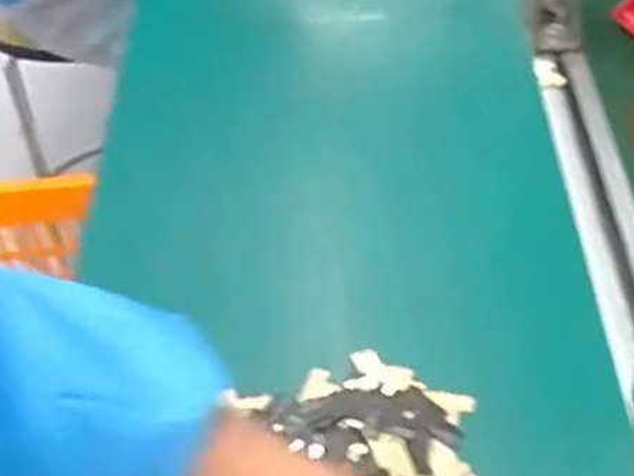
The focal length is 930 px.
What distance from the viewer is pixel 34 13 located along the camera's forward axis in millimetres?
1138

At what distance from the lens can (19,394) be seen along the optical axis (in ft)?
1.09

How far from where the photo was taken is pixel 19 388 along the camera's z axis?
33.3 cm

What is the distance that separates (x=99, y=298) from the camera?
38.7 centimetres

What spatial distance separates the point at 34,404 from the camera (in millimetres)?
334

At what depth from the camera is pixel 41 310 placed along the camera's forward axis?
1.184ft

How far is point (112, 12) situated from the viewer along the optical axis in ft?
3.64

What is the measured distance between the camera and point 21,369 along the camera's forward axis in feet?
1.10
